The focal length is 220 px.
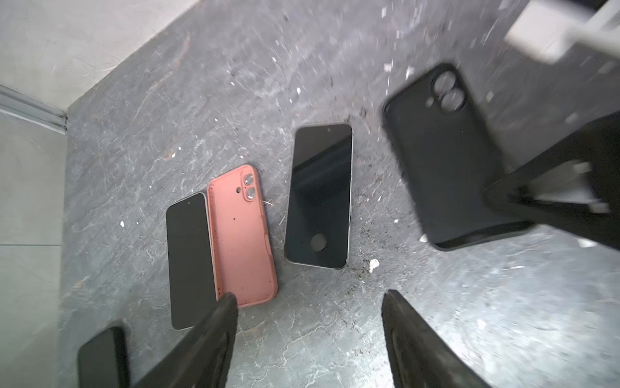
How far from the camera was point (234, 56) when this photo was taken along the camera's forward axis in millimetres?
343

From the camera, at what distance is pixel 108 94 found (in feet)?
1.450

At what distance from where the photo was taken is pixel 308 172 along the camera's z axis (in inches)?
9.98

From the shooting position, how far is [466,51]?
227mm

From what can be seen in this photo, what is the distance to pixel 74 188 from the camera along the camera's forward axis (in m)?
0.406

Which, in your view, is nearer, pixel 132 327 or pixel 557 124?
pixel 557 124

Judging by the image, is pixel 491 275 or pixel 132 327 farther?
pixel 132 327

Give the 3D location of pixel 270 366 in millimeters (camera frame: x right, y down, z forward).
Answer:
(-40, 173, 220)

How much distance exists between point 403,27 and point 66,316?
0.614m

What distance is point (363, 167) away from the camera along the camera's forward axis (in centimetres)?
23.6

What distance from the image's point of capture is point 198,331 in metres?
0.074

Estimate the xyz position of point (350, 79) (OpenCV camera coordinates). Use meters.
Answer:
(0.050, -0.120, 0.265)

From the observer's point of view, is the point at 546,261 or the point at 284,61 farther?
the point at 284,61

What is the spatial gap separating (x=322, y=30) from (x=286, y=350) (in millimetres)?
364

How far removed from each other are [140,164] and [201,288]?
23.3 cm

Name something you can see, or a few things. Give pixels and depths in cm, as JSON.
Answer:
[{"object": "bench", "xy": [335, 339], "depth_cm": 20.7}, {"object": "phone", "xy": [318, 198], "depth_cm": 24.2}, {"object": "pink case", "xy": [242, 235], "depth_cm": 26.3}]

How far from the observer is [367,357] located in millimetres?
195

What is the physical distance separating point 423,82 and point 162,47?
46.6 centimetres
